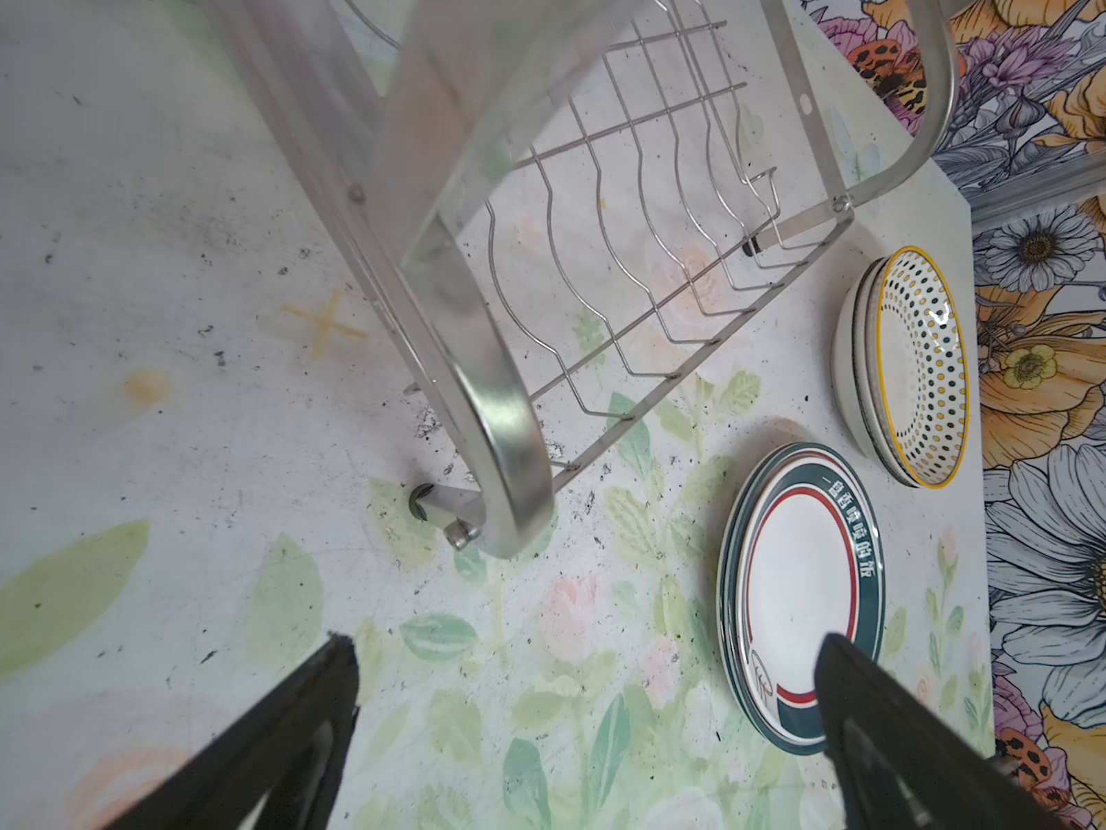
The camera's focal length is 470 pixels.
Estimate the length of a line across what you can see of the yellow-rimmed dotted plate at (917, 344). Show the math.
Actual size ≈ 20.4 cm
Opposite edges: (910, 247), (927, 485)
Size in pixels = √((927 - 910)² + (485 - 247)²) = 239 px
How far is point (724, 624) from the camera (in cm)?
28.5
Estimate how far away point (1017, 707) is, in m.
0.61
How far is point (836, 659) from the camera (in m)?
0.09
